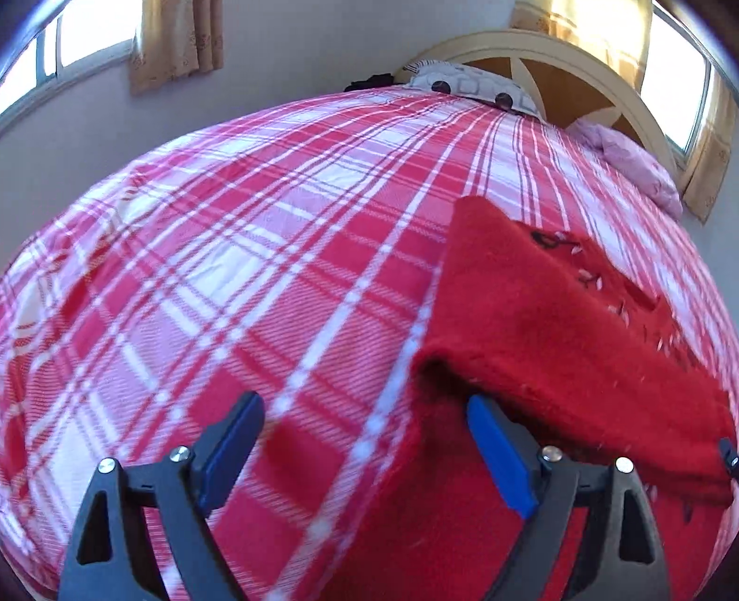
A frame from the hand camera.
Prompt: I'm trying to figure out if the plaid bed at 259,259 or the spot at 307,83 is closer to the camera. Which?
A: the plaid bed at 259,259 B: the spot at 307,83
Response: A

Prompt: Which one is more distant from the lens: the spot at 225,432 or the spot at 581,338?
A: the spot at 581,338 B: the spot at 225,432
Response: A

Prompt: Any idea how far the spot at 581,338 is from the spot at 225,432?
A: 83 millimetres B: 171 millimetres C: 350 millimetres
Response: B

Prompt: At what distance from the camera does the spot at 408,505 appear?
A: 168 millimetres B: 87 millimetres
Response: B

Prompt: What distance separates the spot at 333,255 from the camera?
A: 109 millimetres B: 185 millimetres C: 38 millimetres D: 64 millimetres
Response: B

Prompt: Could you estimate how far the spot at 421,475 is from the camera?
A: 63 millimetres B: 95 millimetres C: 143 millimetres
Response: B

